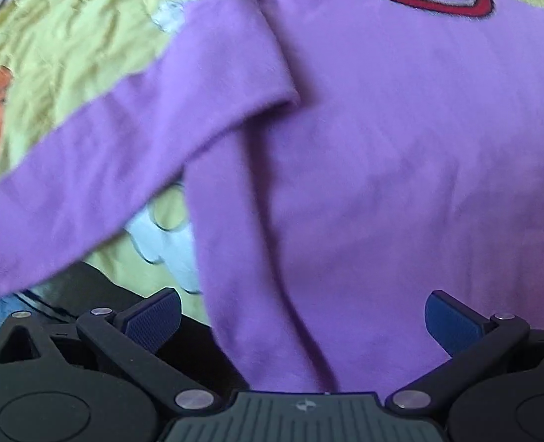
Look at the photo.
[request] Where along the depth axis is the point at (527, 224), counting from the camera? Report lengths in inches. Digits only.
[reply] 7.9
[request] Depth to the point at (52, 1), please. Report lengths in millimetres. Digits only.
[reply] 368
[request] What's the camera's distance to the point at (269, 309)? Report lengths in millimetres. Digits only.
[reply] 203
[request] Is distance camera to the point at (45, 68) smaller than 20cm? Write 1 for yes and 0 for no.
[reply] 0
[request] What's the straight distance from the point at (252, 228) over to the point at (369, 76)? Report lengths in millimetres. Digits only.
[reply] 158
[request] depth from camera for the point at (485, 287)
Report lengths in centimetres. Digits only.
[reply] 18.7
